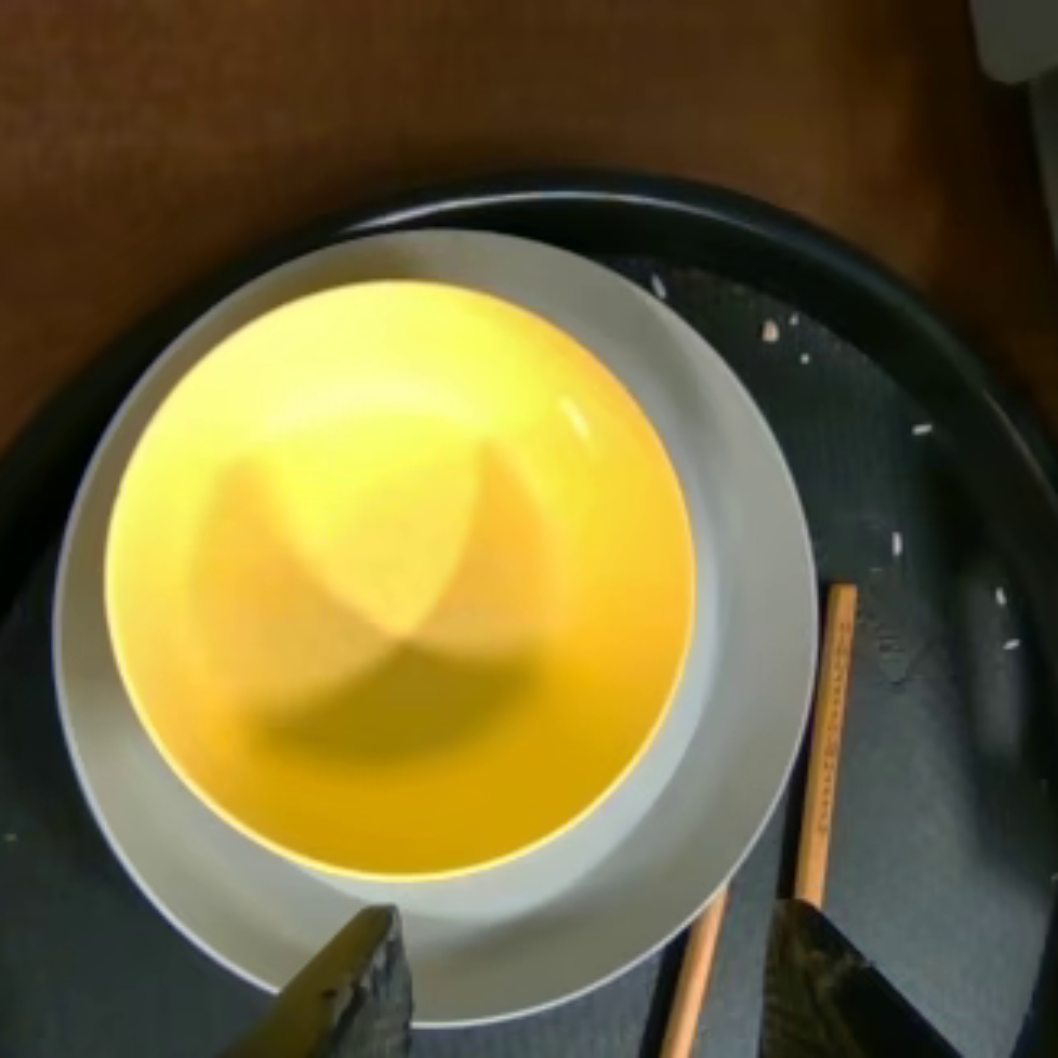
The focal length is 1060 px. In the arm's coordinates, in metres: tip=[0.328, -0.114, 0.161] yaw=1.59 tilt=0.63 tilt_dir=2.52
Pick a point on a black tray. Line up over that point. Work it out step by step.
Black tray: pixel (27, 1010)
Going straight down, the gripper lands at: (313, 754)
Gap right in the image ≈ -0.058 m
Gap up in the image ≈ -0.054 m
Image right, in the arm's axes = (cos(yaw), sin(yaw)) = (cos(1.59), sin(1.59)) = (-0.019, 1.000)
Image up, in the arm's axes = (-sin(yaw), cos(yaw)) = (-1.000, -0.019)
Move = gap right × image right + gap up × image up = -0.058 × (-0.019, 1.000) + (-0.054) × (-1.000, -0.019) = (0.055, -0.057) m
New position = tip + move = (0.328, -0.114) + (0.055, -0.057) = (0.383, -0.171) m
Length of the move = √(0.055² + (-0.057)²) = 0.079 m
Lined up before the move (within 0.02 m)? 0.079 ≥ 0.02, so no
